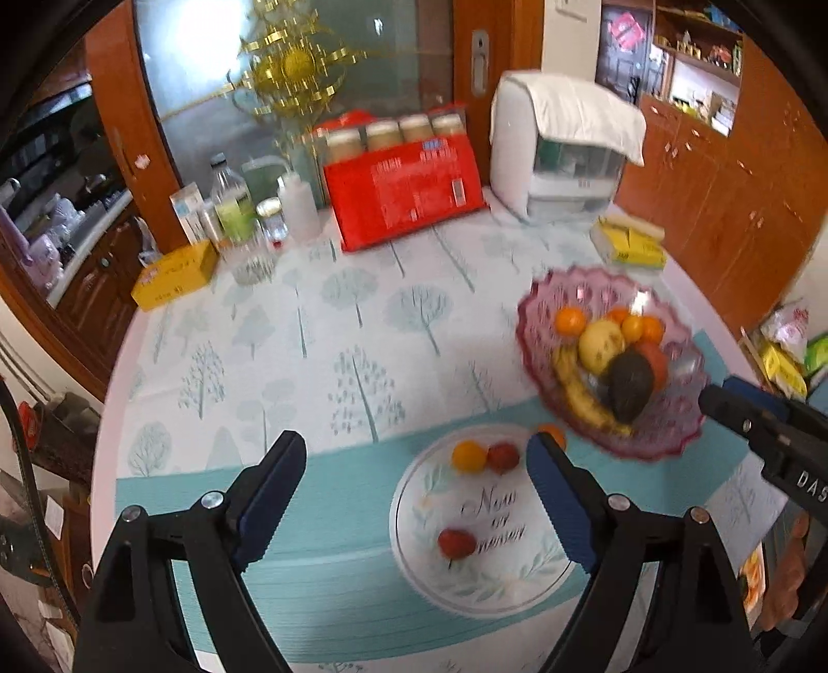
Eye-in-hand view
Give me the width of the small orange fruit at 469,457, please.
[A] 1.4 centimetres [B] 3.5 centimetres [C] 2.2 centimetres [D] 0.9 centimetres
B
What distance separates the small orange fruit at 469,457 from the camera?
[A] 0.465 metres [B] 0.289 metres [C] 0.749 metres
B
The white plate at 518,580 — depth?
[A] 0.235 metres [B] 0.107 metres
A
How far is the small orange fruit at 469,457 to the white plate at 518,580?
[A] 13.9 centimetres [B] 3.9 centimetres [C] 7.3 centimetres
A
